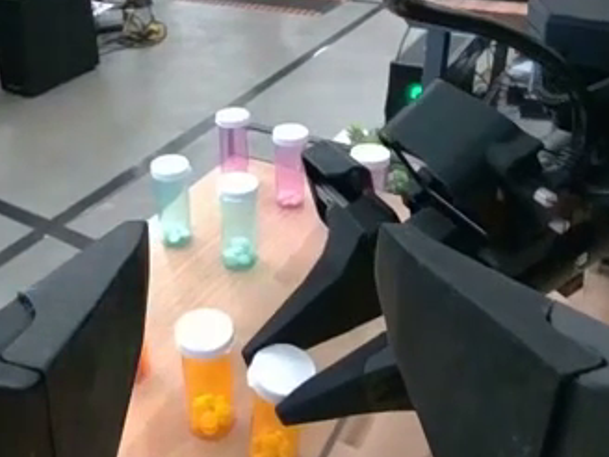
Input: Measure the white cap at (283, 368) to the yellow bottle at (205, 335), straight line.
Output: about 38 mm
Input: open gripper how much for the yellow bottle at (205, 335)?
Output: about 21 mm
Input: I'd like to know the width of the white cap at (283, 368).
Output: about 26 mm
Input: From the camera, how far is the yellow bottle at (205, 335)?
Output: about 269 mm
